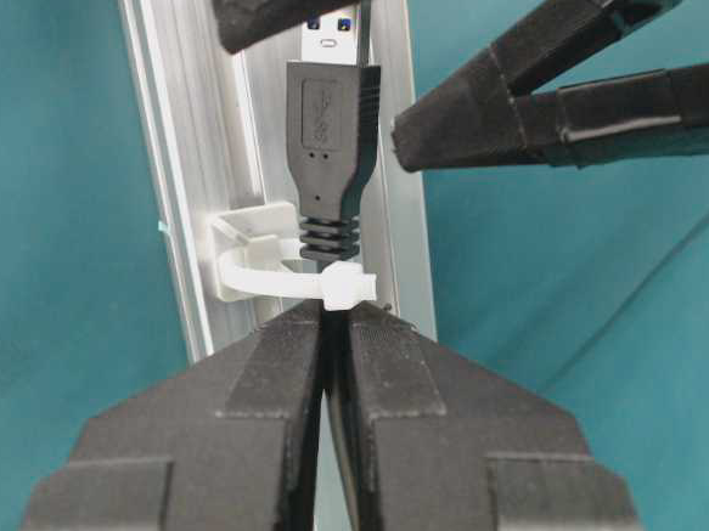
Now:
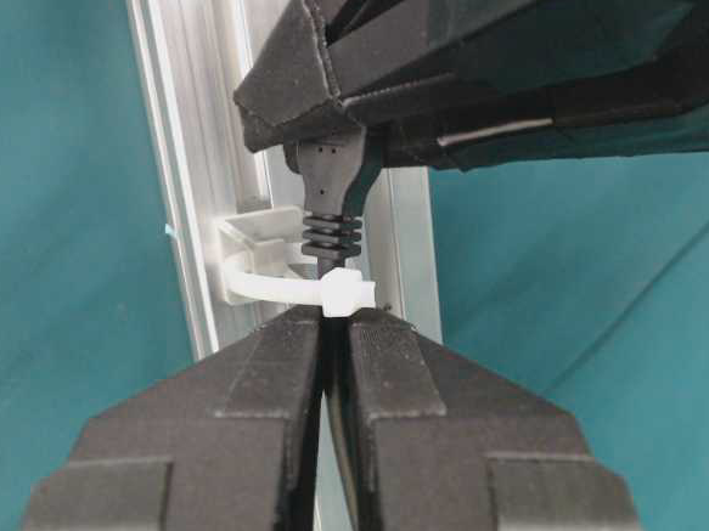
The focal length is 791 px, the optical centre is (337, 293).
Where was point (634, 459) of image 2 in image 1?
[631, 459]
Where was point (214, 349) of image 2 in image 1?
[210, 348]
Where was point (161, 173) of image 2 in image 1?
[154, 171]
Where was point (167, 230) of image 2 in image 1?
[160, 227]
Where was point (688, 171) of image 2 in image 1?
[688, 170]
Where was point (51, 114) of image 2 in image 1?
[44, 112]
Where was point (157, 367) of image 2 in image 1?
[151, 366]
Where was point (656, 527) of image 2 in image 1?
[653, 527]
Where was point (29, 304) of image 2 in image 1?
[22, 302]
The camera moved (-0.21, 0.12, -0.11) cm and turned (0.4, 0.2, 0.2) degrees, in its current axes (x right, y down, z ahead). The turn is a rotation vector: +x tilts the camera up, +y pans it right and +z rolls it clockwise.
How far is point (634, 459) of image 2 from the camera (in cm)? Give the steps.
Same point in image 1: (631, 459)
Lens distortion: small
With the camera's turn undone = (631, 459) rotated by (-0.4, -0.2, -0.2) degrees = (629, 464)
Disparity in x = 629 - 634 = -5 px, too small to triangulate
Depth ≈ 28.7 cm
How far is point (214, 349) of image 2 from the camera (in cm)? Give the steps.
Same point in image 1: (210, 348)
Lens distortion: small
With the camera's turn undone = (210, 348) rotated by (-0.4, -0.2, -0.2) degrees = (207, 354)
Disparity in x = 207 - 214 = -7 px, too small to triangulate
Depth ≈ 17.9 cm
